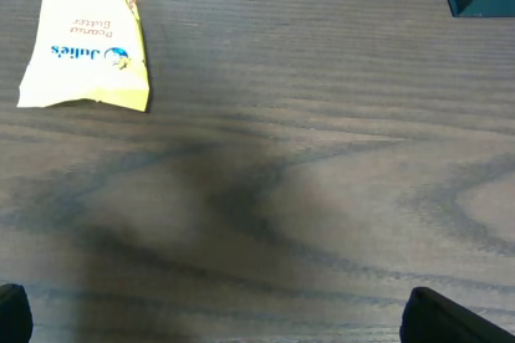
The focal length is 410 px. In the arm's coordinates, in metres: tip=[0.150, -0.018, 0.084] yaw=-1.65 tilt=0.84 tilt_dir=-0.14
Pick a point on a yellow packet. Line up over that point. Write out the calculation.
Yellow packet: at (87, 65)
Going straight down, the gripper lands at: (195, 316)
Gap right in the picture ≈ -0.059 m
Gap up in the picture ≈ 0.119 m
Picture right, in the arm's axes = (cos(yaw), sin(yaw)) = (cos(-1.65), sin(-1.65)) = (-0.079, -0.997)
Picture up, in the arm's axes = (-sin(yaw), cos(yaw)) = (0.997, -0.079)
Move = gap right * picture right + gap up * picture up = -0.059 * (-0.079, -0.997) + 0.119 * (0.997, -0.079) = (0.123, 0.049) m
Target = tip + move = (0.150, -0.018) + (0.123, 0.049) = (0.273, 0.031) m
Distance to move = sqrt(0.123^2 + 0.049^2) = 0.132 m
Lined up to begin with (within 0.02 m)? 0.132 >= 0.02, so no
